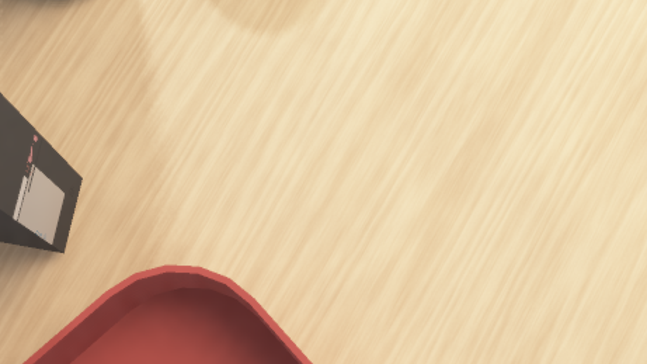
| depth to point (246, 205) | 18 in |
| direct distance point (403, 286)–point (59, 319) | 6 in |
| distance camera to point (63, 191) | 17 in |
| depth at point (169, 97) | 19 in |
